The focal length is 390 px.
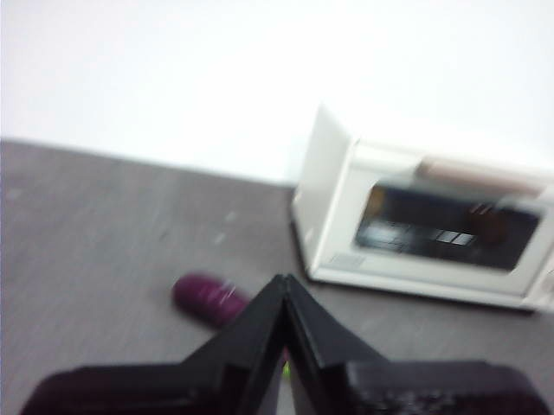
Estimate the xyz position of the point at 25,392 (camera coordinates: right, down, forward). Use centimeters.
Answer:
(-19.4, 13.9, 29.5)

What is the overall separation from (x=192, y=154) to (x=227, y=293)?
1.480 ft

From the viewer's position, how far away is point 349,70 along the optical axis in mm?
749

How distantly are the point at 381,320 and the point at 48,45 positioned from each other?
2.252 feet

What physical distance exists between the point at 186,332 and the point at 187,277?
0.057 meters

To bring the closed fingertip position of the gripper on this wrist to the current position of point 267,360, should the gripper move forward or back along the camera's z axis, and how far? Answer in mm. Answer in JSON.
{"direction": "back", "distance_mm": 32}

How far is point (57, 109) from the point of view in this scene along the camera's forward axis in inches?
27.99

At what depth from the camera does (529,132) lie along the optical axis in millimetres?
848

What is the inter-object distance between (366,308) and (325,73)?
46.0cm

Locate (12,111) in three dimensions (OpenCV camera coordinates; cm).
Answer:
(-48.2, -17.2, 70.1)

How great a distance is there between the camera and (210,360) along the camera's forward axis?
0.079 meters

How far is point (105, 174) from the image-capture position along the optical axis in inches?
26.70

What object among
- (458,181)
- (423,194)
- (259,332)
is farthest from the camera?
(423,194)

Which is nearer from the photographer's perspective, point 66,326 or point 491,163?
point 66,326

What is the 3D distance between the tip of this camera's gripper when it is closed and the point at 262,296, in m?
0.015

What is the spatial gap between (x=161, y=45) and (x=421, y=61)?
482mm

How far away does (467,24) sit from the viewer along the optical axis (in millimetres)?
739

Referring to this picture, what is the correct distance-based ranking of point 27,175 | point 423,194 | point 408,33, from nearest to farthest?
point 423,194
point 27,175
point 408,33

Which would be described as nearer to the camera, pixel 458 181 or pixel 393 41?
pixel 458 181

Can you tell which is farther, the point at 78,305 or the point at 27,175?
the point at 27,175

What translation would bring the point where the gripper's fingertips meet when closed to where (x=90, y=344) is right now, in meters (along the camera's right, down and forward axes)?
(-0.172, 0.091, 0.227)

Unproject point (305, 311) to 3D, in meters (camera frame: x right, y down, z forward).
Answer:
(0.006, 0.027, 0.101)

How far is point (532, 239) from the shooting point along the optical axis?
1.596ft

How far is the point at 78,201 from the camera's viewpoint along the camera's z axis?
57.6 centimetres

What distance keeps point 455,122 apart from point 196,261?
0.619 metres

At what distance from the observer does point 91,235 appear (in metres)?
0.502

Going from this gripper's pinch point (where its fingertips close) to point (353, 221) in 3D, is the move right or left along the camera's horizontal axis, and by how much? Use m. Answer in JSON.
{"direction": "right", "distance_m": 0.079}
